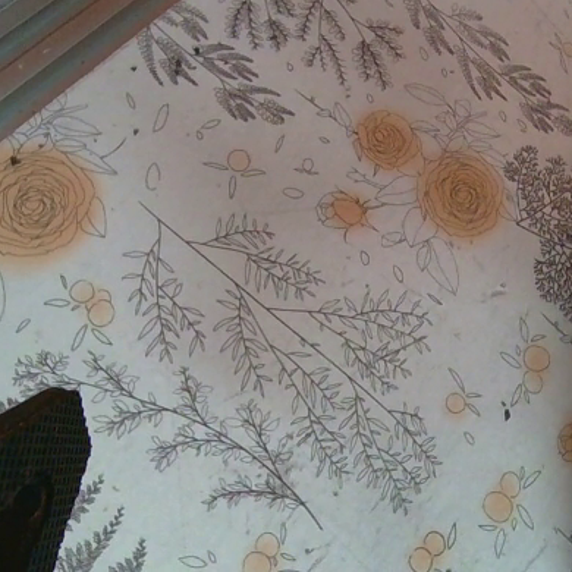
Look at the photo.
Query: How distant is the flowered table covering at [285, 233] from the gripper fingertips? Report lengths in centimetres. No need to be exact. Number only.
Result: 14
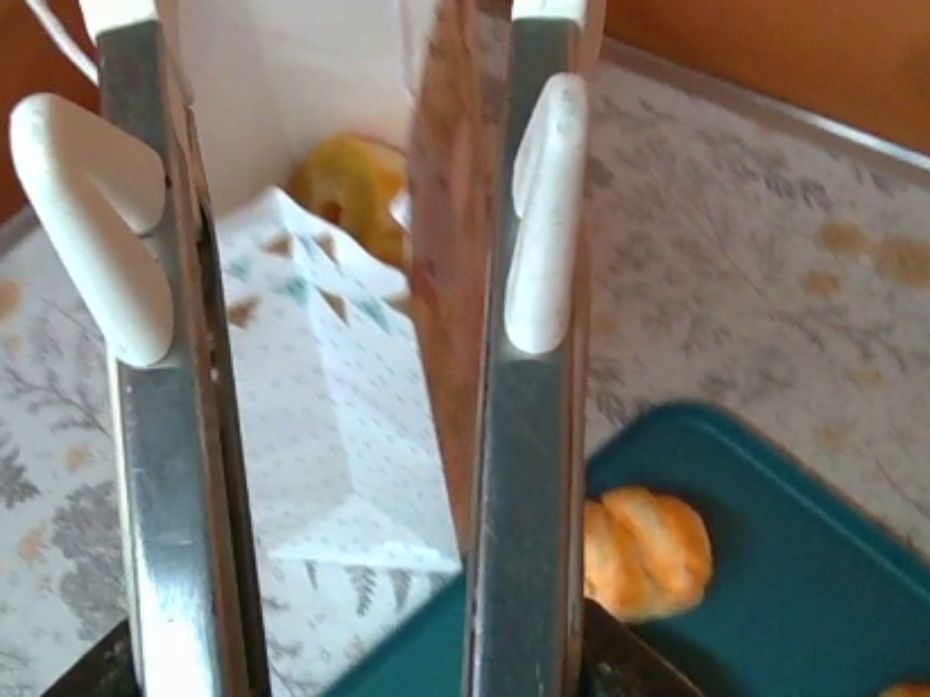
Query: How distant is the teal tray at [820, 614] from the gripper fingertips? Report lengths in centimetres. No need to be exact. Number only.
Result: 41
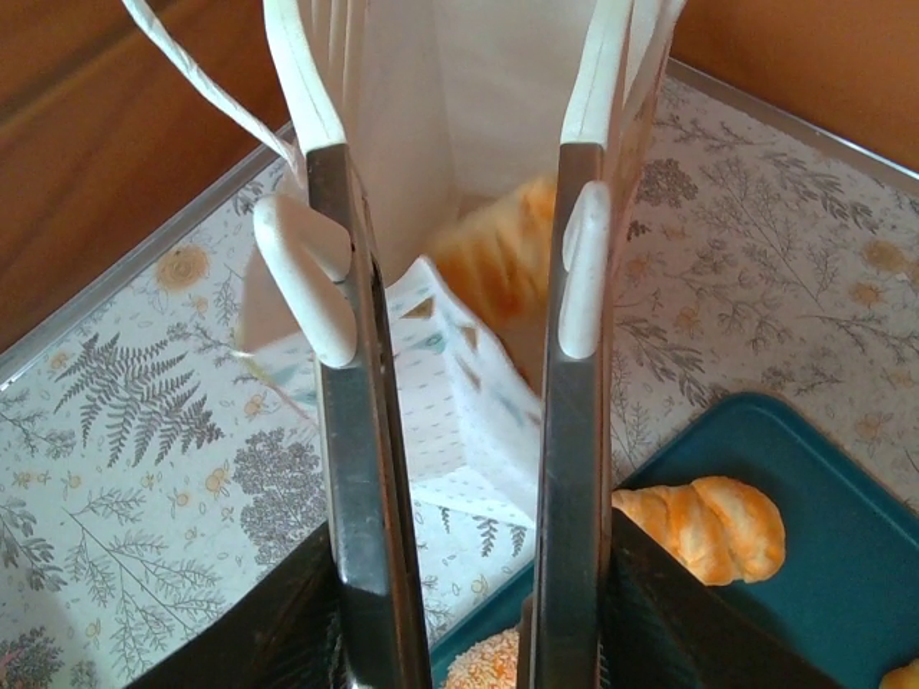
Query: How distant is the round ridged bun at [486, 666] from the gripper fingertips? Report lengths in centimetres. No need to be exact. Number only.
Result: 24
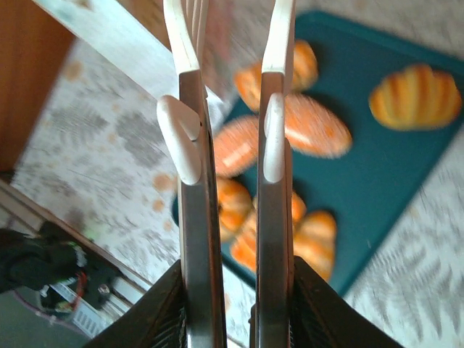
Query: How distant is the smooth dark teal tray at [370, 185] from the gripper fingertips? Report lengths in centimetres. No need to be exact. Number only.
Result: 31
